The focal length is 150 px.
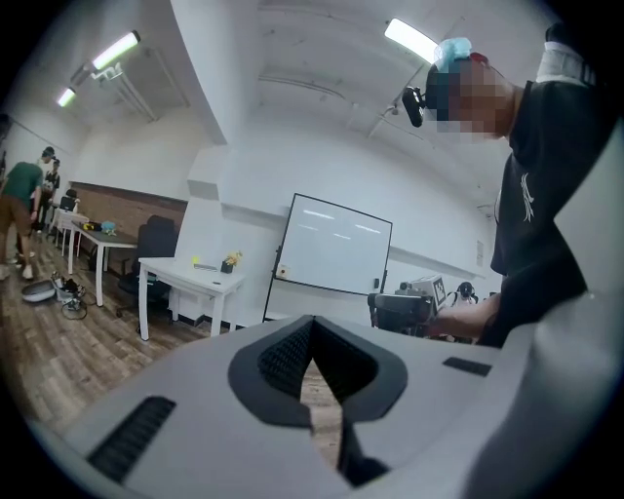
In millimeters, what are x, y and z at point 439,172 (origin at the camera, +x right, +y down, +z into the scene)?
(2314, -1325, 2013)

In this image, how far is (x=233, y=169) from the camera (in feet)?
4.836

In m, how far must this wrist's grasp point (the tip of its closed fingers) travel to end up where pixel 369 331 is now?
0.039

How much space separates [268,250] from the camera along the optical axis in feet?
5.341

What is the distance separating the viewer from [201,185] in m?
1.263

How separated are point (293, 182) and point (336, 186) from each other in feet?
1.669

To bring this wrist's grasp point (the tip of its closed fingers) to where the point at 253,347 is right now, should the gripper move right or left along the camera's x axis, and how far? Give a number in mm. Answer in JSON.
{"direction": "left", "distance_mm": 37}

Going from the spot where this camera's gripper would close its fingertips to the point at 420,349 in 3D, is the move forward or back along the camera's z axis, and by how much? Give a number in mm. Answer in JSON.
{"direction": "back", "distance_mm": 56}

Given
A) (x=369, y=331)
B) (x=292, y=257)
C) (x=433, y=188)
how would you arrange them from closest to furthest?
(x=369, y=331)
(x=292, y=257)
(x=433, y=188)

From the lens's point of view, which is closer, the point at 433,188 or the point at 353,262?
the point at 353,262

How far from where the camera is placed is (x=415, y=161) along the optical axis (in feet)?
6.400

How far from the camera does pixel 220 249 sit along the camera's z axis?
5.036 feet

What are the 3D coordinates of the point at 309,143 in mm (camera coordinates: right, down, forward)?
(-27, -1299, 1652)

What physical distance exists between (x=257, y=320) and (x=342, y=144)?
8.116 ft

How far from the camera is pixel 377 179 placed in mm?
1784

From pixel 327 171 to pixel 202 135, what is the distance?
175.5 cm

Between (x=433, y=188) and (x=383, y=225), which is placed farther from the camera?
(x=433, y=188)

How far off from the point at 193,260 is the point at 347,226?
5.314 feet

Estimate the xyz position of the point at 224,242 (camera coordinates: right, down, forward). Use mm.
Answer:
(-998, -41, 1548)

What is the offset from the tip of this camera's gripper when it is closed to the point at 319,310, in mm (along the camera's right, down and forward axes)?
(83, 724, 1569)

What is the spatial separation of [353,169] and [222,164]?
1.535 m

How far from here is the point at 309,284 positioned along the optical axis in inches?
54.92

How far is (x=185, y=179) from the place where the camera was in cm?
136.9

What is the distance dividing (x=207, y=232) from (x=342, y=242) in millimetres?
1425

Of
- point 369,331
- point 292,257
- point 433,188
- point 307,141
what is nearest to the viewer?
point 369,331

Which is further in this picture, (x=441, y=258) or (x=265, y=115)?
(x=441, y=258)

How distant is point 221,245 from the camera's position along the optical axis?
5.053ft
